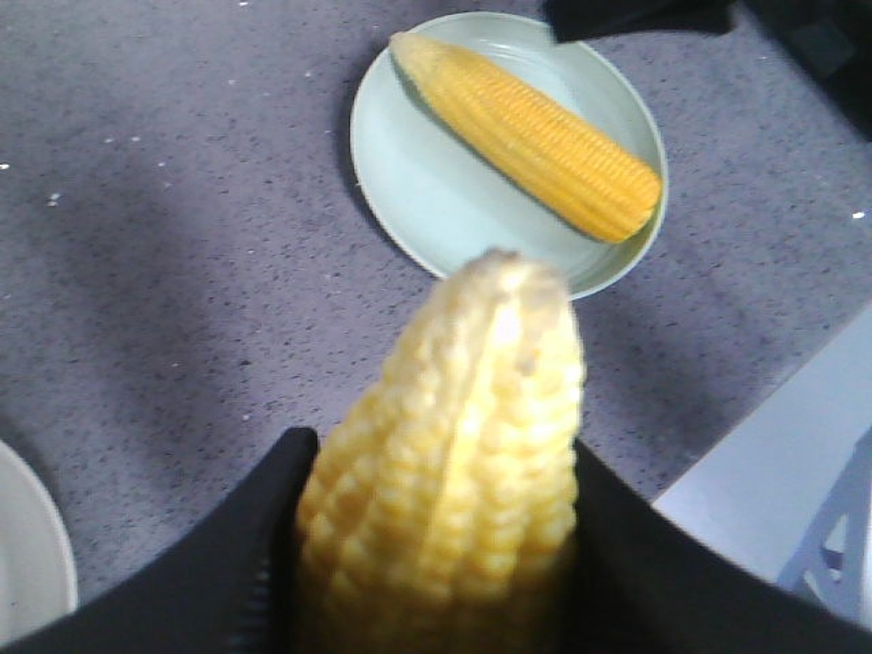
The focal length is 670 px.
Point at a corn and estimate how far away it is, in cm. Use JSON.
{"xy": [438, 517], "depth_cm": 8.3}
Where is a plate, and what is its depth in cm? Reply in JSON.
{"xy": [446, 207], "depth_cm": 40.8}
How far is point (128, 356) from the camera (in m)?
0.35
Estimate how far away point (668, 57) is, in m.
0.50
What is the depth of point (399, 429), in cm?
8.6
